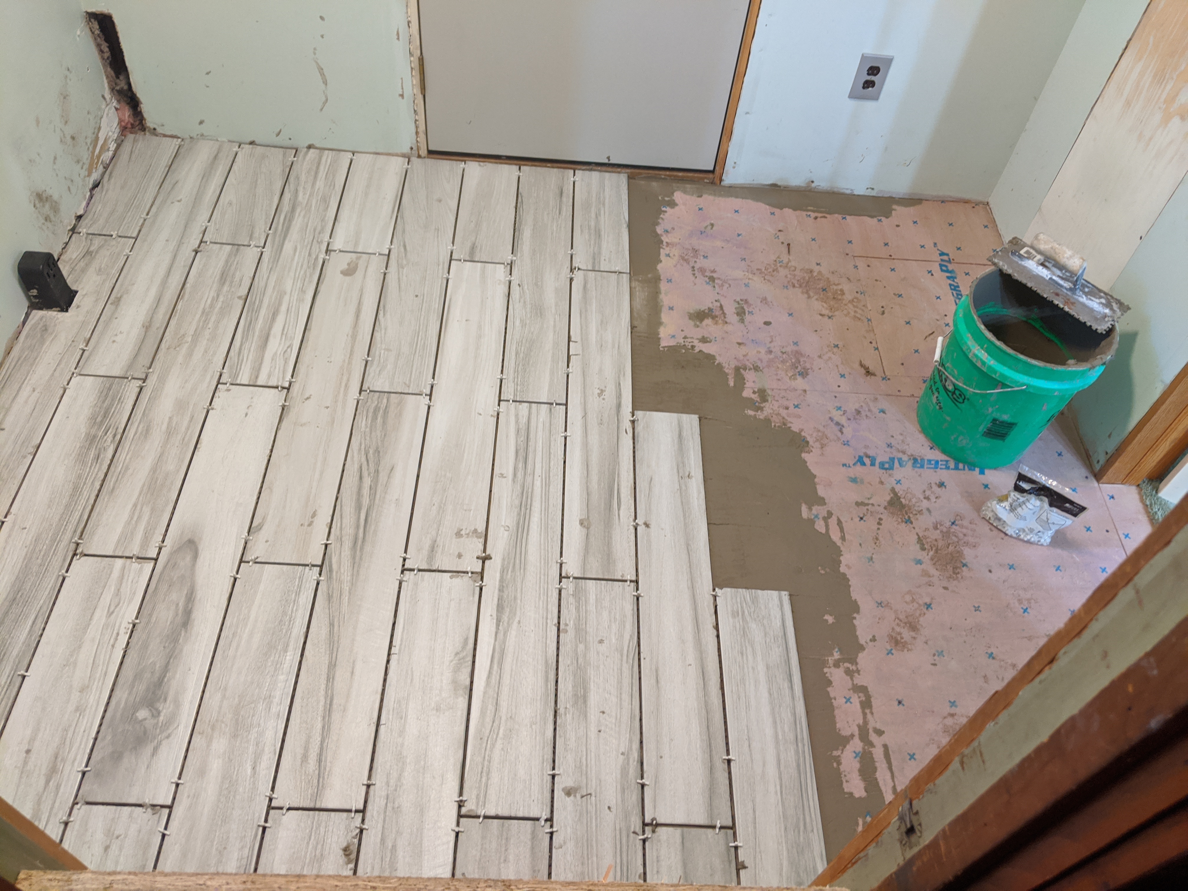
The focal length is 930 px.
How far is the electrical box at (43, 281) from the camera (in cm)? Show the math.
Endpoints: (25, 251), (65, 311)
Physical size ≈ 16.5 cm
Size in the image = √((65 − 25)² + (311 − 251)²) = 72 px
Depth = focal length × physical size / size in the image = 930 × 16.5 / 72 = 213.1 cm
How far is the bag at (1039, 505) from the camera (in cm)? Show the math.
Endpoints: (1057, 482), (1006, 534)
Physical size ≈ 15.8 cm
Size in the image = √((1057 − 1006)² + (534 − 482)²) = 73 px
Depth = focal length × physical size / size in the image = 930 × 15.8 / 73 = 201.3 cm
